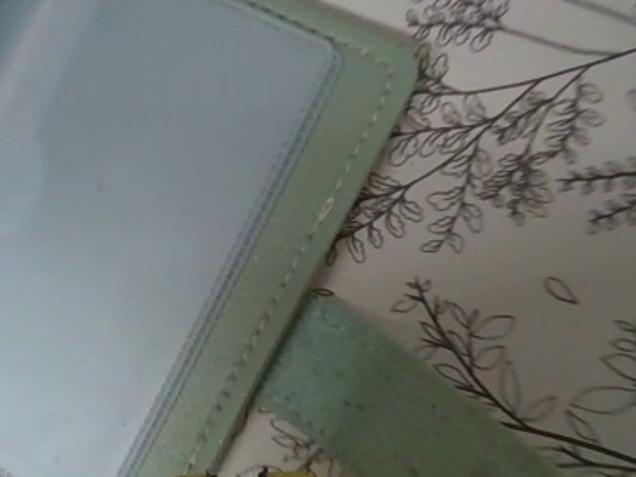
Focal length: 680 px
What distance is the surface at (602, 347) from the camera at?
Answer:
Approx. 111 mm
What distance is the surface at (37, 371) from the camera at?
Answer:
Approx. 122 mm
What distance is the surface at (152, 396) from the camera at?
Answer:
Approx. 120 mm
